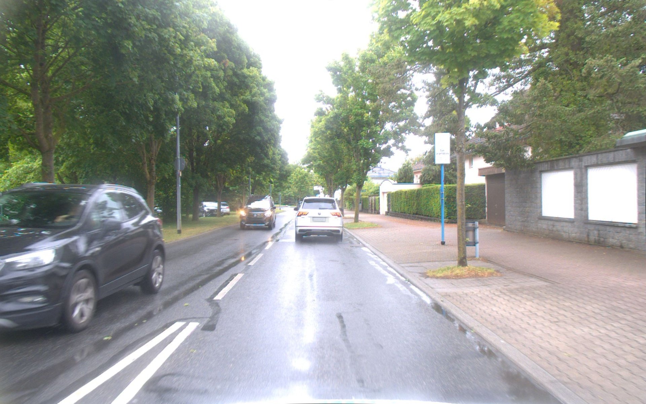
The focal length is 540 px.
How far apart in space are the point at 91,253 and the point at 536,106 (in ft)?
44.2

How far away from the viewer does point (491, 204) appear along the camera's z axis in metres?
28.0

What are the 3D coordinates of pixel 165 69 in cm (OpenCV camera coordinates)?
(-519, -393, 1735)

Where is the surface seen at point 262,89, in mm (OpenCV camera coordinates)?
(-4220, -6616, 34648)

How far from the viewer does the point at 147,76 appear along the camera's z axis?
59.6 ft

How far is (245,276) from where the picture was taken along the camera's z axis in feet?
34.5

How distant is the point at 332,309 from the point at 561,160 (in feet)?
38.1

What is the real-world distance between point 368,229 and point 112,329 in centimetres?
2128

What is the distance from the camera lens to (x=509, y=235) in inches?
724

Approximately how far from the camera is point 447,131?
20.9 meters

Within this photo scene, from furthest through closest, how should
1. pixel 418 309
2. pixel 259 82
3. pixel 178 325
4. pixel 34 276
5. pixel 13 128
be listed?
pixel 259 82, pixel 13 128, pixel 418 309, pixel 178 325, pixel 34 276

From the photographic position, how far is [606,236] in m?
13.9

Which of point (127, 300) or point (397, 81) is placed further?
point (397, 81)

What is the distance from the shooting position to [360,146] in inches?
1319

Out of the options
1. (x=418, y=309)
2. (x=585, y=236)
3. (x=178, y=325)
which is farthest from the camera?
(x=585, y=236)

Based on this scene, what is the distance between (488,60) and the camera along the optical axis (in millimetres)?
10666

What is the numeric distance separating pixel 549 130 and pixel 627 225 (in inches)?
230

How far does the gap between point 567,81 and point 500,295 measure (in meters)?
13.2

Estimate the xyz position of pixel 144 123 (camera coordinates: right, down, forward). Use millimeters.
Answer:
(-7294, -2849, 21588)

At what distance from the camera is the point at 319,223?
1945 cm

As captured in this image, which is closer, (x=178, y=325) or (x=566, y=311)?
(x=178, y=325)

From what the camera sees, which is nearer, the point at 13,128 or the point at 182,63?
the point at 13,128

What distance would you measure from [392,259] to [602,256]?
479 cm
